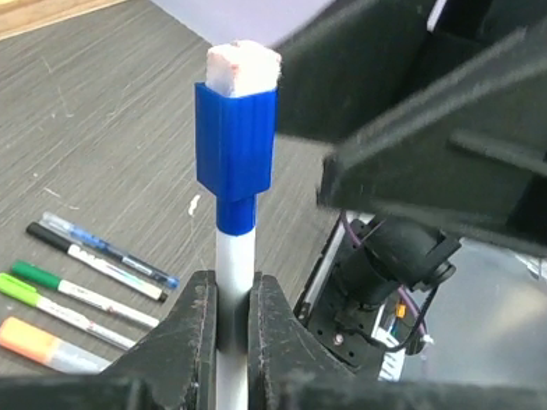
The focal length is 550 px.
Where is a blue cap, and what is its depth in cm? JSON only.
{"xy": [233, 126], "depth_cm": 10.5}
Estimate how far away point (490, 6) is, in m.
0.182
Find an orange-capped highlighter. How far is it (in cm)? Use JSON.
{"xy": [20, 338], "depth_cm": 42.2}
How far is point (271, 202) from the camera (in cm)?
65.8
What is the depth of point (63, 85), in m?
0.623
